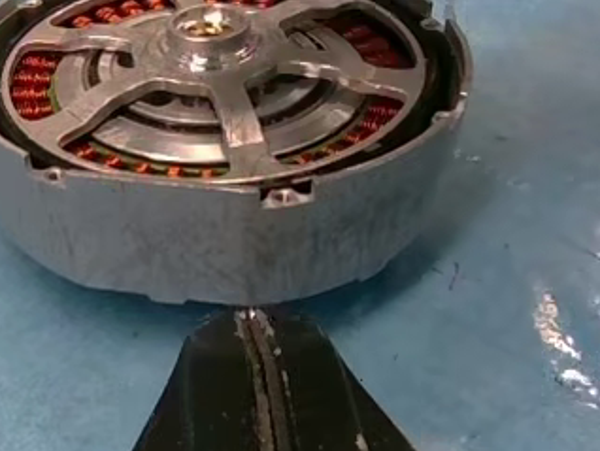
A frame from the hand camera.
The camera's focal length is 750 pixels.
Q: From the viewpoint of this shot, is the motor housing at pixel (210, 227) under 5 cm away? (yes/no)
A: no
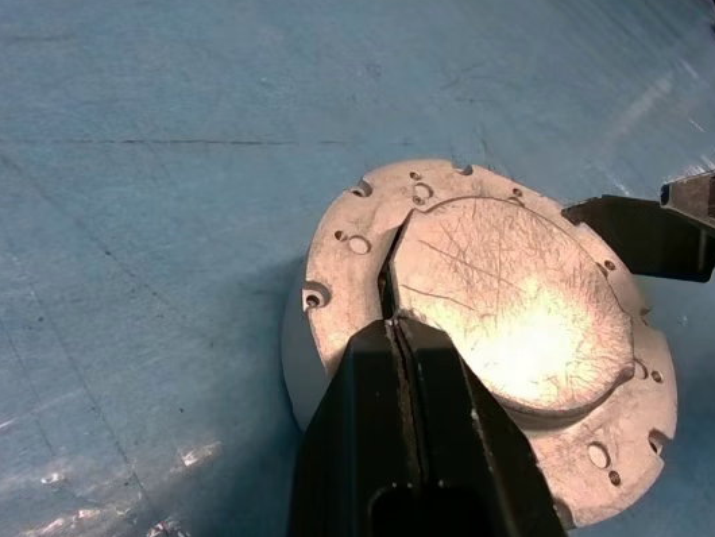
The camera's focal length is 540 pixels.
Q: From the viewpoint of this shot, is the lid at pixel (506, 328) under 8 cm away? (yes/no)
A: no
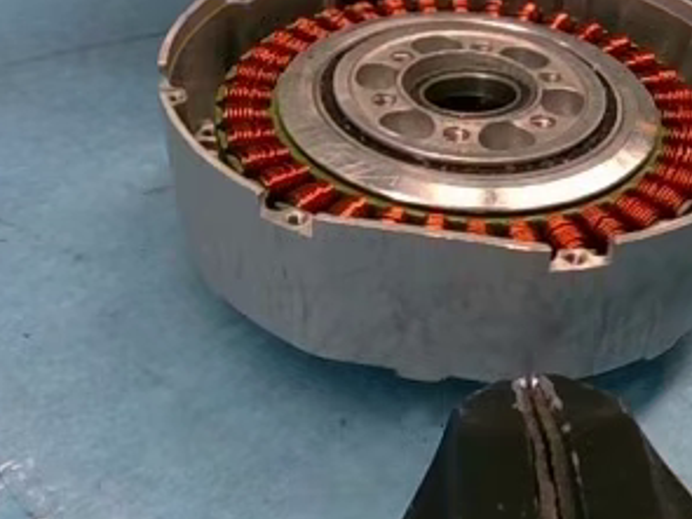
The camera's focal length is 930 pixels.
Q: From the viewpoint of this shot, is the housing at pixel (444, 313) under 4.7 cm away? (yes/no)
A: no
